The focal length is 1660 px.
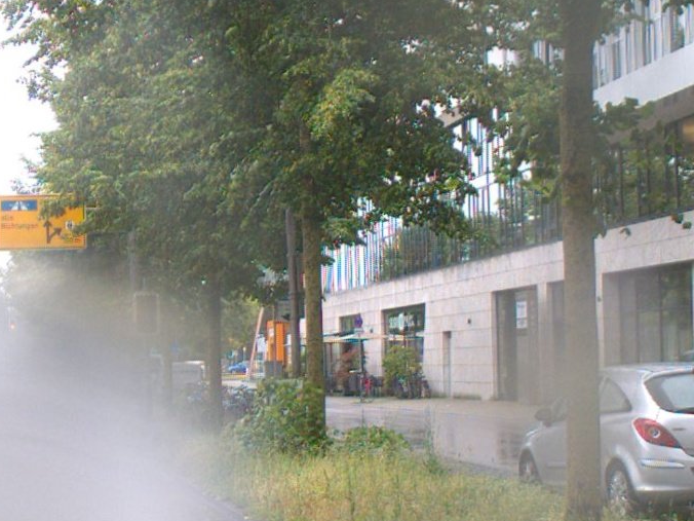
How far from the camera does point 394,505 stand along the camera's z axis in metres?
14.1

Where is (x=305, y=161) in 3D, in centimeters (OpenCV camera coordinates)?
(-52, -116, 2071)

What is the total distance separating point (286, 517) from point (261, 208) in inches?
360

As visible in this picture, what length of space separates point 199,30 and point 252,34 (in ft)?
2.53

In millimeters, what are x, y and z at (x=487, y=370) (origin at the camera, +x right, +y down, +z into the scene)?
(4943, 3754, 59905)

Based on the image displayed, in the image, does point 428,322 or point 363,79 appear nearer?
point 363,79

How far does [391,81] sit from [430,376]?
48.0m

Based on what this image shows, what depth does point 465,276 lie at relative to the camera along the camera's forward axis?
6255cm

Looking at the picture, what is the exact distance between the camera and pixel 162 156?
80.3 ft

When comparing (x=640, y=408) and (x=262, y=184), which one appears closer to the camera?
(x=640, y=408)

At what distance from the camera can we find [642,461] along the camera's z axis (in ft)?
49.7

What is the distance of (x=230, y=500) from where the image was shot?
61.0ft

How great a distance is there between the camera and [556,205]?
11992 millimetres

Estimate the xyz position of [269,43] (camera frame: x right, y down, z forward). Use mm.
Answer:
(-975, -2565, 20815)

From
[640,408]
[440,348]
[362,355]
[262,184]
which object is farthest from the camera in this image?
[362,355]

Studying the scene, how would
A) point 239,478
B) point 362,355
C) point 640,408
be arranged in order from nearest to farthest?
point 640,408 < point 239,478 < point 362,355

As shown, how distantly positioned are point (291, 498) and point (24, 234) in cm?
3964

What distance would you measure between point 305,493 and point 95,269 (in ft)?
151

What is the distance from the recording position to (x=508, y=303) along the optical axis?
58.2 meters

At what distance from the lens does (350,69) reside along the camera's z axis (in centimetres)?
1993

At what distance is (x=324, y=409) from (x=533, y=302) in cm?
3242

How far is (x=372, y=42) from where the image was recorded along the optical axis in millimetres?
20917
